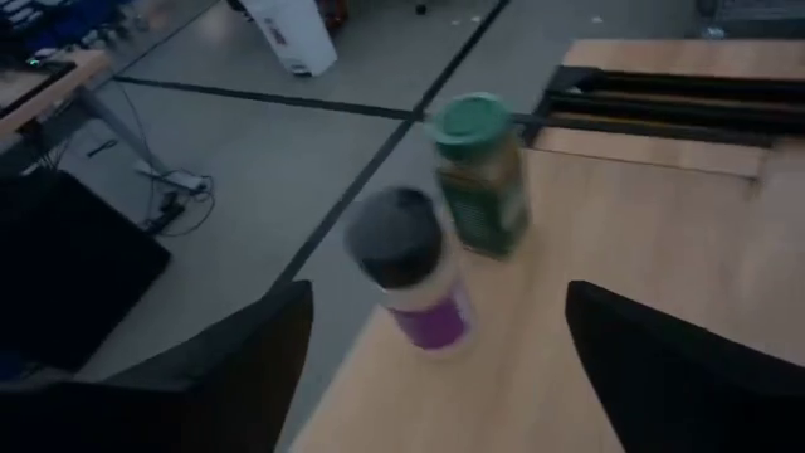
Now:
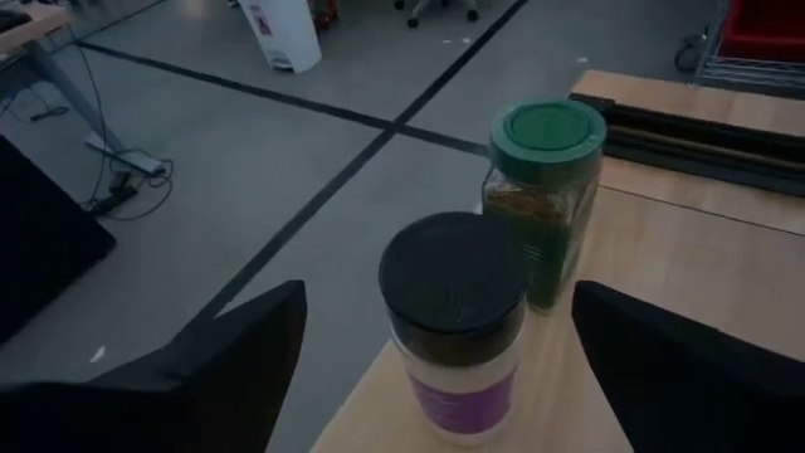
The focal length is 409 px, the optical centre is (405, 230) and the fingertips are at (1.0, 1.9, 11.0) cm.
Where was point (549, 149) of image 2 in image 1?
[467, 134]
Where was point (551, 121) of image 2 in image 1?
[470, 112]
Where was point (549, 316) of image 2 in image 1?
[506, 262]
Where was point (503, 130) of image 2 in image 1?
[440, 123]
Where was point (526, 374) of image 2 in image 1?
[486, 306]
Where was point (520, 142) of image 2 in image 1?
[449, 132]
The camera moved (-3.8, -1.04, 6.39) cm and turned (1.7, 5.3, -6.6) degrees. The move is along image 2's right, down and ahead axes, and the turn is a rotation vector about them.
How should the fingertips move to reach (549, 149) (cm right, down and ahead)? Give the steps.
Same point in image 1: (467, 134)
Lens distortion: small
Corrected for the turn = (467, 134) rotated by (-1.7, -5.3, 6.6) degrees = (438, 153)
Disparity in x = 438 - 549 = -111 px
Pixels from centre = 438 - 405 = 33 px
Depth = (focal length · move right - pixels from centre · move ahead) / disparity = (409 · (-3.8) - 33 · 6.39) / (-111) = (-1554.2 - 210.87) / (-111) = -1765.07 / (-111) = 15.9 cm
Right of the camera = (x - centre x) · depth / focal length = (549 - 405) · 15.9 / 409 = 5.6 cm
Down from the camera = (y - centre y) · depth / focal length = (149 - 230) · 15.9 / 409 = -3.1 cm
Offset = (right, down, depth) - fingertips = (5.6, -3.1, 15.9) - (1.0, 1.9, 11.0) = (4.6, -5.0, 4.9) cm
Would closing now pinch that exact spot? no
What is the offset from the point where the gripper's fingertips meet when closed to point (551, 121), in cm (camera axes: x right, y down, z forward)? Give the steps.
Same point in image 1: (470, 112)
Lens distortion: small
Corrected for the turn = (470, 112) rotated by (-1.7, -5.3, 6.6) degrees = (444, 132)
Disparity in x = 444 - 551 = -107 px
Pixels from centre = 444 - 405 = 39 px
Depth = (focal length · move right - pixels from centre · move ahead) / disparity = (409 · (-3.8) - 39 · 6.39) / (-107) = (-1554.2 - 249.21) / (-107) = -1803.41 / (-107) = 16.9 cm
Right of the camera = (x - centre x) · depth / focal length = (551 - 405) · 16.9 / 409 = 6.0 cm
Down from the camera = (y - centre y) · depth / focal length = (121 - 230) · 16.9 / 409 = -4.5 cm
Offset = (right, down, depth) - fingertips = (6.0, -4.5, 16.9) - (1.0, 1.9, 11.0) = (5.0, -6.4, 5.9) cm
Would closing now pinch that exact spot? no
